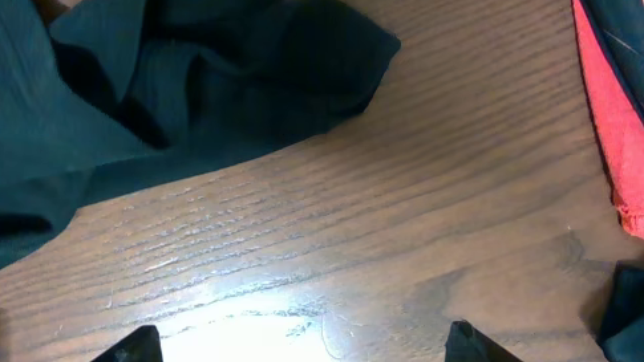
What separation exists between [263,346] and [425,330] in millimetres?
78

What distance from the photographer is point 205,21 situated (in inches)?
7.88

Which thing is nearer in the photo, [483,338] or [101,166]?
[483,338]

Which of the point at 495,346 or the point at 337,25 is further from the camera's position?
the point at 337,25

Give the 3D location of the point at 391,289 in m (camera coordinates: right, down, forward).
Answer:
(0.033, 0.052, 0.206)

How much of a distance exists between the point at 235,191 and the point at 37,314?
0.369 feet

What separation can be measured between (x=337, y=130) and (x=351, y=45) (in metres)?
0.040

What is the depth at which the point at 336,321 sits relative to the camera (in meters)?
0.204

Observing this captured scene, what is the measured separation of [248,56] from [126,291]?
0.411 ft

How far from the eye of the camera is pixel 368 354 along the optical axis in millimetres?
206

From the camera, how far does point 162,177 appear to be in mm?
199

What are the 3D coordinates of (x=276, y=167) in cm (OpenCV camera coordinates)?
(-2.1, -0.6, 20.2)

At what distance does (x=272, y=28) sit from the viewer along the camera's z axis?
0.202 metres

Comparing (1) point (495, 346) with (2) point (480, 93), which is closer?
(1) point (495, 346)

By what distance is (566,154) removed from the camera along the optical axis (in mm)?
210

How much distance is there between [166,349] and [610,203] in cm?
22.4

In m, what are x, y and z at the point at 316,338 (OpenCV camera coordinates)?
(-0.003, 0.076, 0.204)

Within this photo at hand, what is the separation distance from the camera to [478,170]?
207 mm

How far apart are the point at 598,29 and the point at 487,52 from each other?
0.048 metres

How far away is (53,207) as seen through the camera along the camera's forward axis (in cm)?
19.6

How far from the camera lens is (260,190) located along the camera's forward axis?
20.2 centimetres
